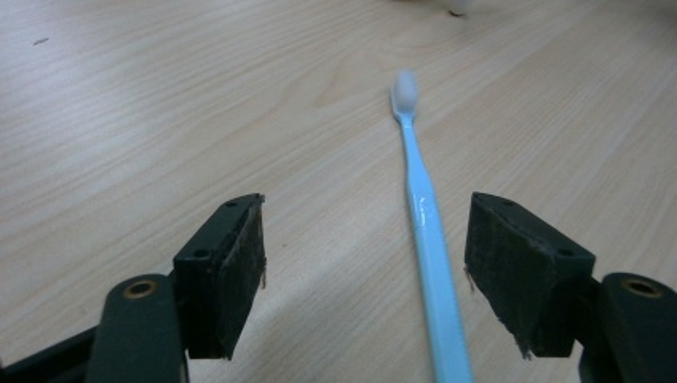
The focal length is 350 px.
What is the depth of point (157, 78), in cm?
20.0
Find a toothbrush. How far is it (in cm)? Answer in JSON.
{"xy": [443, 313], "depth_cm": 13.0}
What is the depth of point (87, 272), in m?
0.132
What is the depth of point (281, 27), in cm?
24.3
